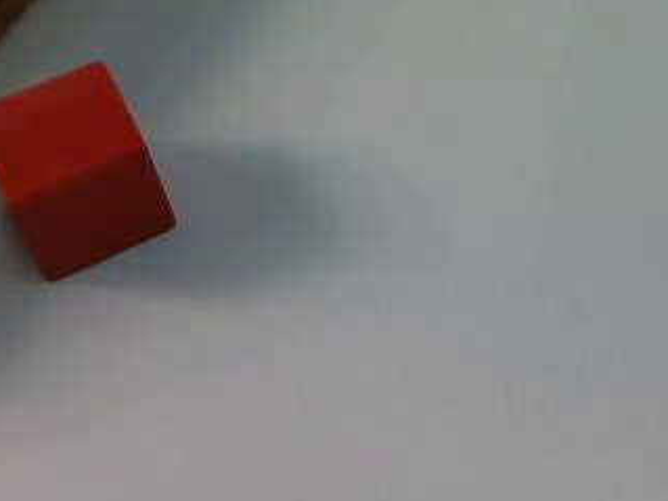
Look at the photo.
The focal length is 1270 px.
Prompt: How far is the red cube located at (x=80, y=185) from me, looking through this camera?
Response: 440 millimeters

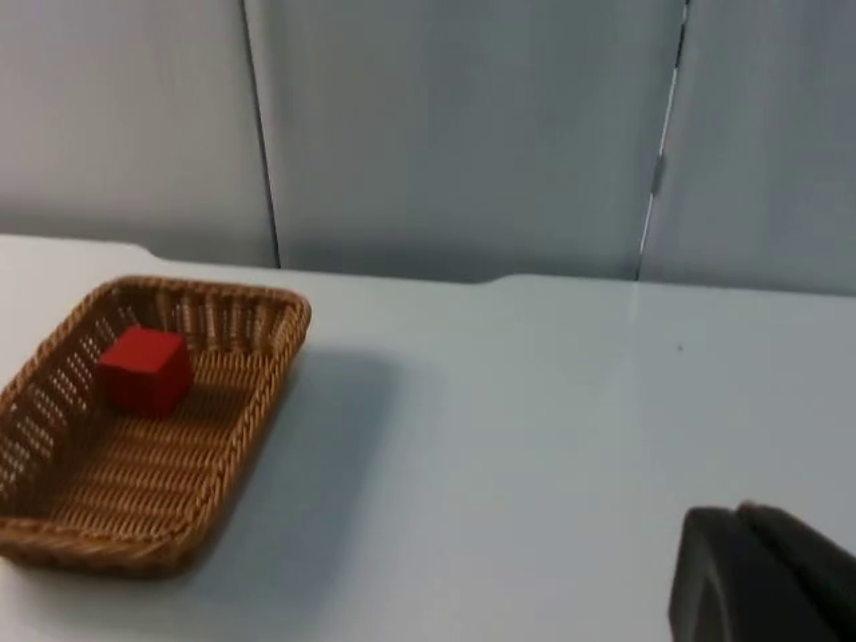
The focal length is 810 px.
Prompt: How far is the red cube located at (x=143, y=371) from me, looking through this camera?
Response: 645 millimeters

